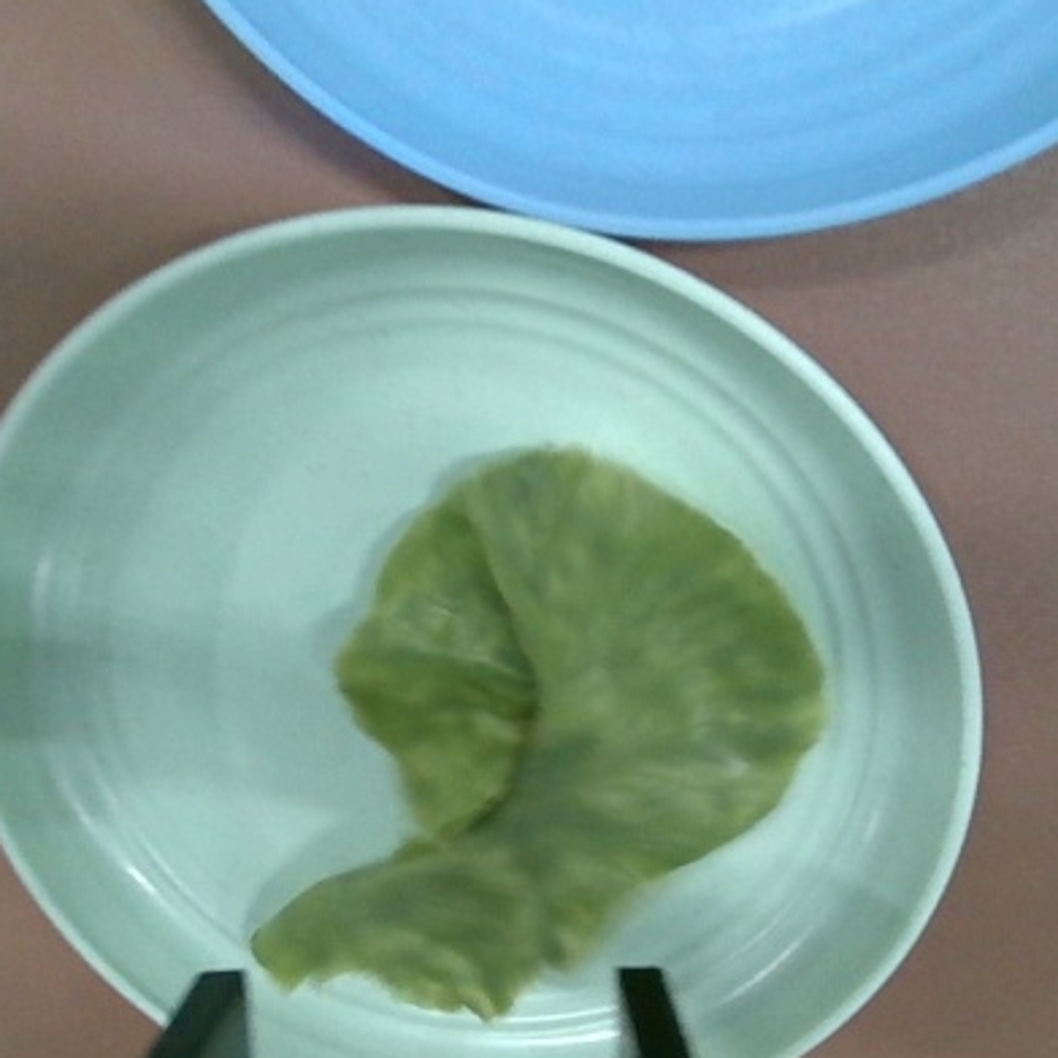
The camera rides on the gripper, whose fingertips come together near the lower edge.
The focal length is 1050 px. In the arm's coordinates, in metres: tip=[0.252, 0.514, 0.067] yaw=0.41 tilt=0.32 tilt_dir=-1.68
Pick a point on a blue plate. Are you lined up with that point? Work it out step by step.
Blue plate: pixel (677, 109)
Where the gripper would land: (494, 802)
Error right in the image: about 0.031 m
Error up in the image: about 0.131 m
Image right, in the arm's axes = (cos(yaw), sin(yaw)) = (cos(0.41), sin(0.41)) = (0.917, 0.399)
Image up, in the arm's axes = (-sin(yaw), cos(yaw)) = (-0.399, 0.917)
Move = error right * image right + error up * image up = 0.031 * (0.917, 0.399) + 0.131 * (-0.399, 0.917) = (-0.024, 0.132) m
Target = tip + move = (0.252, 0.514) + (-0.024, 0.132) = (0.228, 0.646) m
Length of the move = sqrt((-0.024)^2 + 0.132^2) = 0.134 m
Lined up (within 0.02 m)? 0.134 >= 0.02, so no
